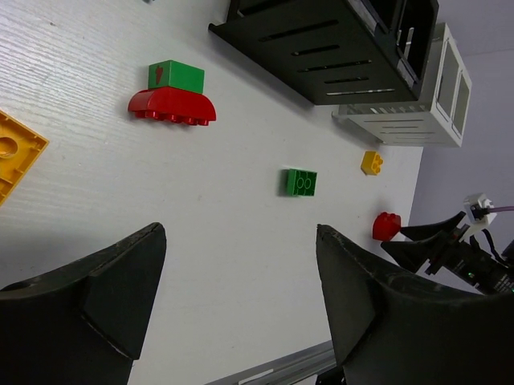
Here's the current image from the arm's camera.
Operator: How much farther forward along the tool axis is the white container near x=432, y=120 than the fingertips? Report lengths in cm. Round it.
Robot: Around 24 cm forward.
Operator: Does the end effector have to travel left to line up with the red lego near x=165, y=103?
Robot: yes
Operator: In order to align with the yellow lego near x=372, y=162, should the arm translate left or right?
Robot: Confirmed: right.
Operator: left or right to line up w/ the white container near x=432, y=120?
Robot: It's right for the white container near x=432, y=120.
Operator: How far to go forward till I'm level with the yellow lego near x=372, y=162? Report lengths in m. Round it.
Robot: It's 0.30 m.
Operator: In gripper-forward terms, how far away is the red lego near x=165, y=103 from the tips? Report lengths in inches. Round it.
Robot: That'd be 5 in.
